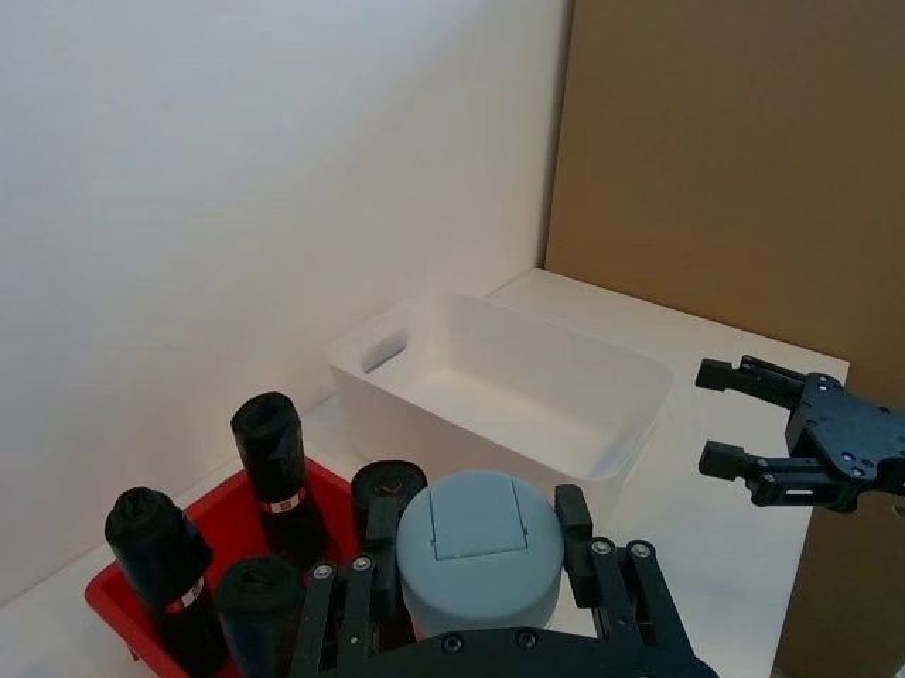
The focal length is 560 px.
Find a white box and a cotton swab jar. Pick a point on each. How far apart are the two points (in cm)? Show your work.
White box: pixel (502, 383), depth ≈ 66.2 cm
Cotton swab jar: pixel (474, 552), depth ≈ 16.6 cm
Difference in the image plane ≈ 5.1 cm
Depth difference = 66.2 - 16.6 = 49.6 cm
Total distance = √(difference in the image plane² + depth difference²) = √(5.1² + 49.6²) = 49.9 cm
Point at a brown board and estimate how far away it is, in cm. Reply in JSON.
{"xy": [736, 185], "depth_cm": 74.4}
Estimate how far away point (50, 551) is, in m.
0.444
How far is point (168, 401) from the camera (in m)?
0.489
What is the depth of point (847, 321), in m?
0.728
